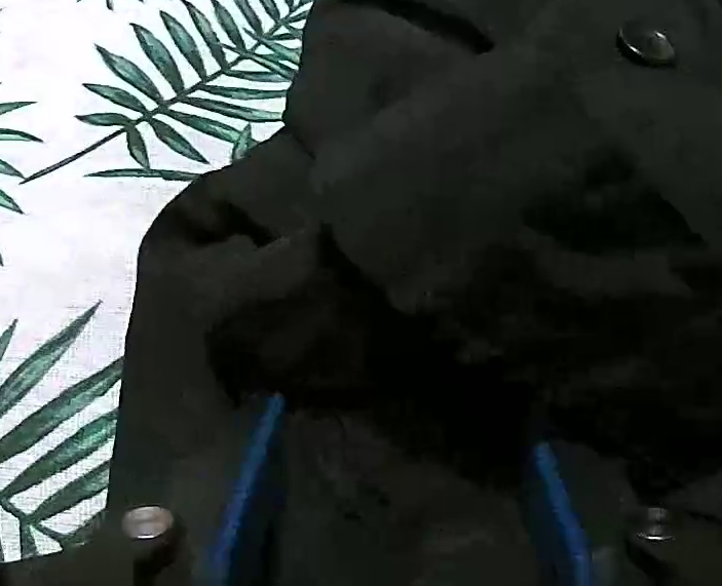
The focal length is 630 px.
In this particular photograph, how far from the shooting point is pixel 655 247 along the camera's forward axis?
0.097 metres

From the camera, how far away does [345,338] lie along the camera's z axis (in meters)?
0.107

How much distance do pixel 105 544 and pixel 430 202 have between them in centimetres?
6.9

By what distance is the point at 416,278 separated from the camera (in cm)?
9.9

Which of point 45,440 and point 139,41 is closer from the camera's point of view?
point 45,440

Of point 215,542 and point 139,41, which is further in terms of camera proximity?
point 139,41

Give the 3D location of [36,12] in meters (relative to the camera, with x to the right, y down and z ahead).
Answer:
(-0.099, -0.081, 0.161)

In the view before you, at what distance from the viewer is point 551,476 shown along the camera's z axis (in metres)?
0.089

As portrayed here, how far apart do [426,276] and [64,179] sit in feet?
0.271

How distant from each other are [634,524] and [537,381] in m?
0.032

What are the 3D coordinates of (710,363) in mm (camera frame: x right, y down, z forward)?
(57, 13, 95)

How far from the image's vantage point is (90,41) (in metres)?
0.155

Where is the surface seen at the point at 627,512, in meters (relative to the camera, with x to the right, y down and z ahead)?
(0.035, 0.031, 0.078)

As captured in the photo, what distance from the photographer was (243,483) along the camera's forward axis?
0.087m

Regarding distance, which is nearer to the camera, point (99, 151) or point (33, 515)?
point (33, 515)

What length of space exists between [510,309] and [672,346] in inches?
1.10

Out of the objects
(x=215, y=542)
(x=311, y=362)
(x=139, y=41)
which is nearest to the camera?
(x=215, y=542)

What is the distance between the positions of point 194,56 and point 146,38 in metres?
0.017

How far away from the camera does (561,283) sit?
97 millimetres

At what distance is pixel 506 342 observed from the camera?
0.100 metres

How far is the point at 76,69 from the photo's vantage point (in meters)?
0.148

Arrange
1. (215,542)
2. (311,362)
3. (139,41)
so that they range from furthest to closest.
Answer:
(139,41) → (311,362) → (215,542)
